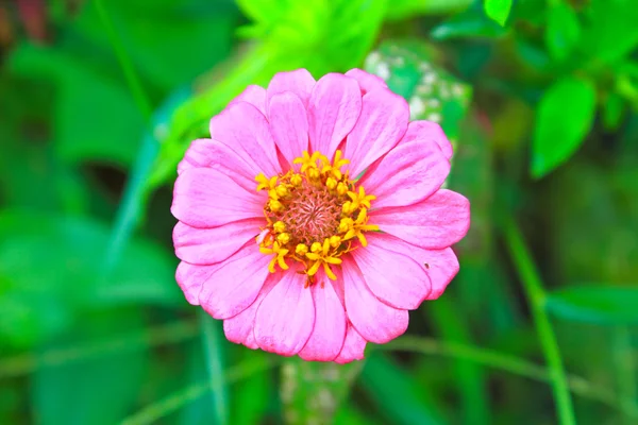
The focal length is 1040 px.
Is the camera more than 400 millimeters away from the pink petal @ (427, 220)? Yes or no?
no
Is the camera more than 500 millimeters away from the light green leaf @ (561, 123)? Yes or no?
no
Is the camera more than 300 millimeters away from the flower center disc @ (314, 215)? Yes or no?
no
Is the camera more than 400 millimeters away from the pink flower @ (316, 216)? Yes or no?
no
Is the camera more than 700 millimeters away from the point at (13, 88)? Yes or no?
no
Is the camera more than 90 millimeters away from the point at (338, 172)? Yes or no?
yes
